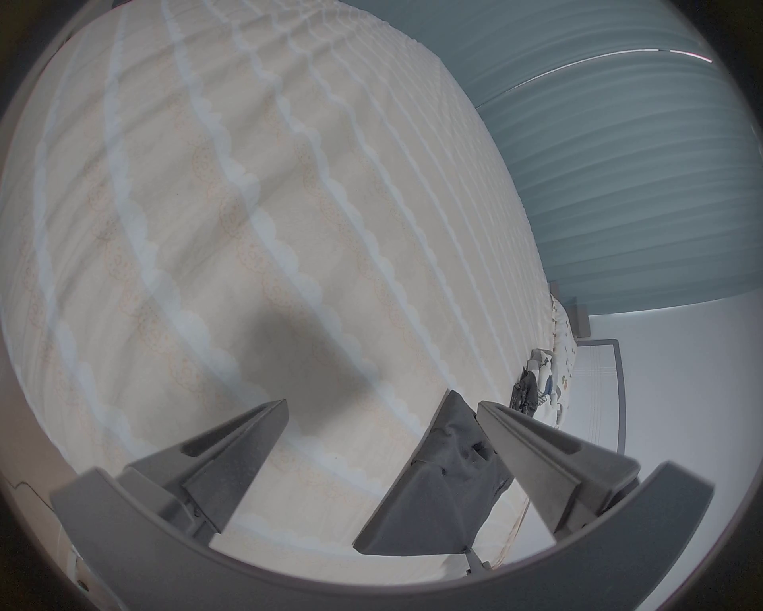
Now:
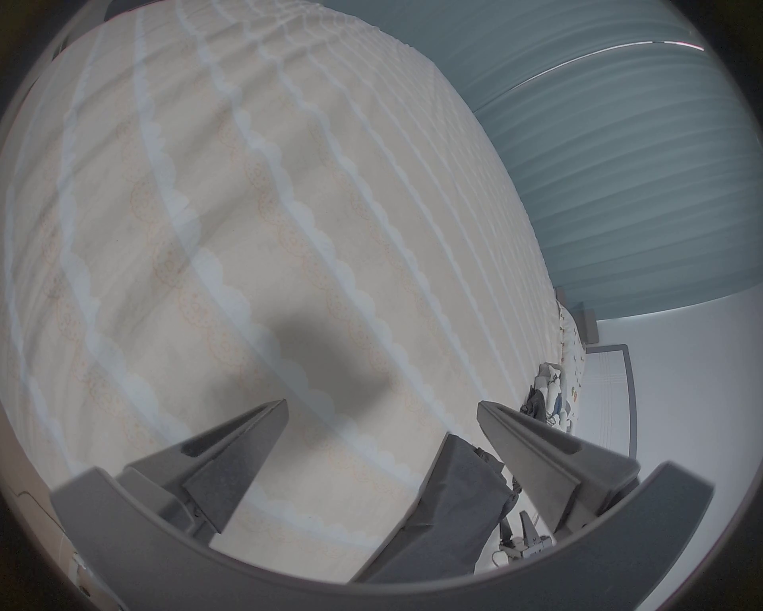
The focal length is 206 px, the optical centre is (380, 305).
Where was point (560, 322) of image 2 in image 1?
[553, 313]
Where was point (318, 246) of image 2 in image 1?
[351, 217]
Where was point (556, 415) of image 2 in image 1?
[547, 395]
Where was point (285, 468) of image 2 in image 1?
[319, 404]
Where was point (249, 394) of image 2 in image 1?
[294, 332]
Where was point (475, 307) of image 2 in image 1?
[474, 285]
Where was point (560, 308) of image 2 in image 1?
[553, 301]
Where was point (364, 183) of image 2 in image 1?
[384, 169]
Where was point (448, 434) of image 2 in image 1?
[450, 391]
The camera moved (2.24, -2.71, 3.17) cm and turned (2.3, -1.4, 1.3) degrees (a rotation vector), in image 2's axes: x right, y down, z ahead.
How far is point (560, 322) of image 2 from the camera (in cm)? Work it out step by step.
Match in image 1: (553, 313)
Lens distortion: too large to triangulate
Depth by eye ≈ 92.6 cm
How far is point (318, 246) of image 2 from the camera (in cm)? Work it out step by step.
Match in image 1: (351, 217)
Lens distortion: small
Without the rotation = (351, 217) rotated by (-2.3, 1.4, -1.3) degrees = (355, 227)
Shift in x = 355 - 318 = 37 px
Pixels from centre = 355 - 380 = -25 px
Depth = (focal length × move right - pixels from centre × move ahead) / shift = (206 × 2.24 - (-25) × 3.17) / 37 = (461.44 - (-79.25)) / 37 = 540.69 / 37 = 14.6 cm
